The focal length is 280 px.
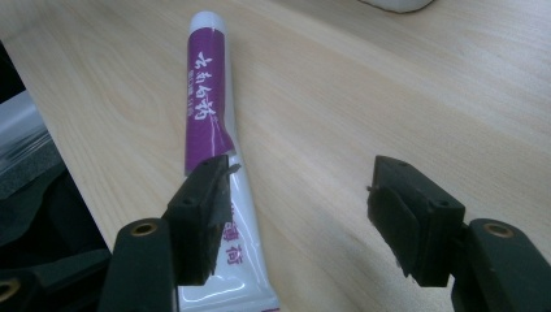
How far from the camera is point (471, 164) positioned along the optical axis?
0.474 ft

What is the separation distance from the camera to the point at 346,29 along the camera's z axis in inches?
8.54

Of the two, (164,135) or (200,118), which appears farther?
(164,135)

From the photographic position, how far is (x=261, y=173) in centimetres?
16.4

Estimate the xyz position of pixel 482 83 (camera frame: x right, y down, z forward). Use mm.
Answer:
(125, -43, 169)

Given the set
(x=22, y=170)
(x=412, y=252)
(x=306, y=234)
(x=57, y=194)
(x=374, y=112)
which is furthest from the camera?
(x=22, y=170)

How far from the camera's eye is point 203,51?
180mm

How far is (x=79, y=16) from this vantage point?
1.010 feet

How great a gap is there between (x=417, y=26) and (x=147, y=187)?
217 mm

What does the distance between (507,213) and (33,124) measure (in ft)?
4.18

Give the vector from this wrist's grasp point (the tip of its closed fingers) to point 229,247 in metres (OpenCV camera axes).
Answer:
(-0.029, 0.034, 0.013)

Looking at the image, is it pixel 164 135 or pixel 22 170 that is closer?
pixel 164 135

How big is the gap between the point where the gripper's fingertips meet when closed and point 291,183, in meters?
0.04

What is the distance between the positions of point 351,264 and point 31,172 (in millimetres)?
1231

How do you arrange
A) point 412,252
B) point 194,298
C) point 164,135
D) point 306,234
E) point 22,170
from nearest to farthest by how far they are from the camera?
point 412,252
point 194,298
point 306,234
point 164,135
point 22,170

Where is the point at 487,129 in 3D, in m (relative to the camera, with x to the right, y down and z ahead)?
(0.116, -0.014, 0.153)

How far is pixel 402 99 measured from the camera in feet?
0.57

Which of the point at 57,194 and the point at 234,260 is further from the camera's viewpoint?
the point at 57,194

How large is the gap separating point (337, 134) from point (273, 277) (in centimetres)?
8.7

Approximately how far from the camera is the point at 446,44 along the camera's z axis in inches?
7.49

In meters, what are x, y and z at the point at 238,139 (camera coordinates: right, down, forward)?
(-0.023, -0.010, 0.180)

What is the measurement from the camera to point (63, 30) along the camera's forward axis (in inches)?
11.72

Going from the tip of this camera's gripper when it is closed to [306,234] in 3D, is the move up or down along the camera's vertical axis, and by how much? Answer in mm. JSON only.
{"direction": "down", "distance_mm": 33}

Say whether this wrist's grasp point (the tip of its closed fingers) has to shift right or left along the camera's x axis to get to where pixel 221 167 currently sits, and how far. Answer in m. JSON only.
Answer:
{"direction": "left", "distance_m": 0.026}

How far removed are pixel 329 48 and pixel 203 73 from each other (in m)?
0.10

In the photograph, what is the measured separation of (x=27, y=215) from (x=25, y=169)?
947 millimetres

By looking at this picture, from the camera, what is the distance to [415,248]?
71 mm
